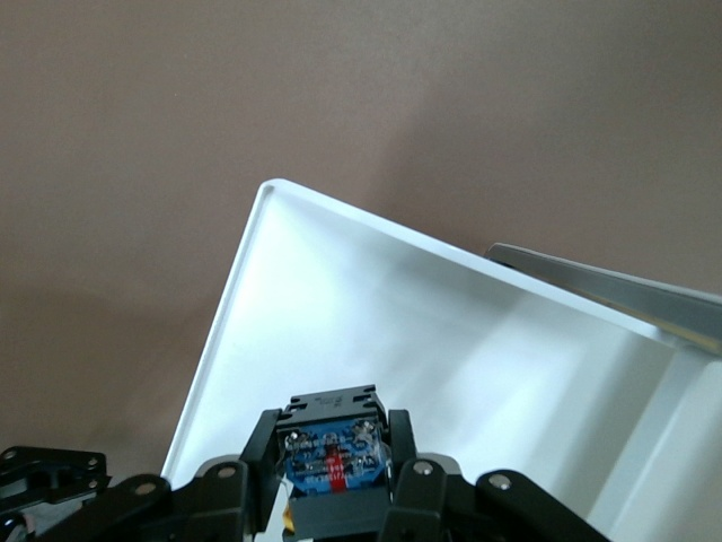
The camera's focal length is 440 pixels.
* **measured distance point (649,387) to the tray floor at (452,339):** 0.086 metres
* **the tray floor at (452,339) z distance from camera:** 0.214 metres
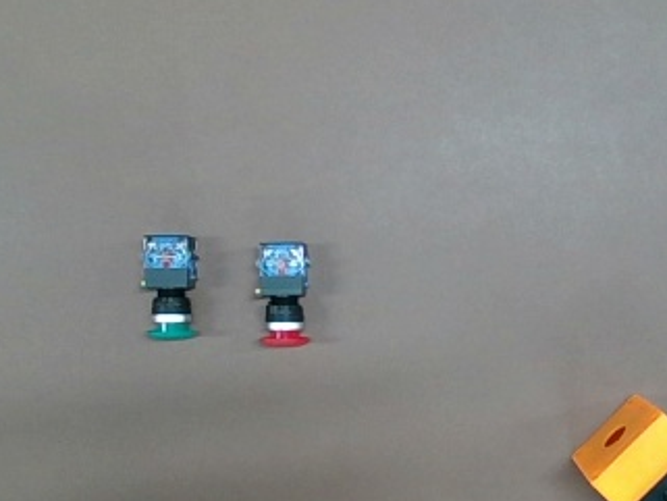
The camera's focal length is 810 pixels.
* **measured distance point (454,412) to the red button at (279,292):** 0.166 metres
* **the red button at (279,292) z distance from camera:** 0.604 metres
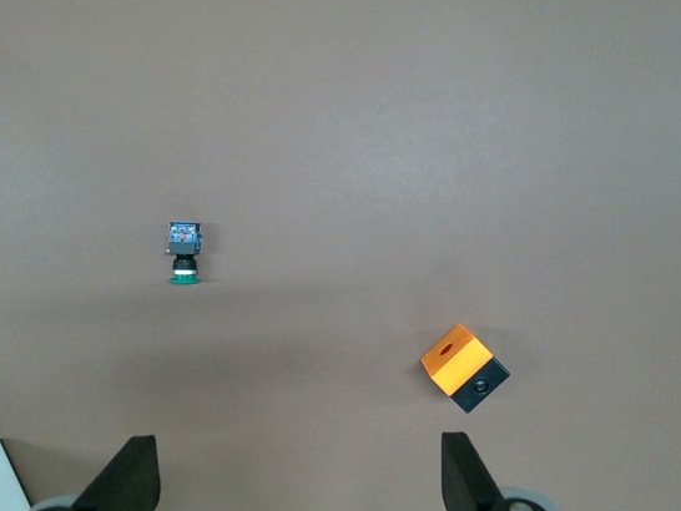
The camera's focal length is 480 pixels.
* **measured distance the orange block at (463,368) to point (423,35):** 0.410 metres
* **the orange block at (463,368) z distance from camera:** 0.569 metres
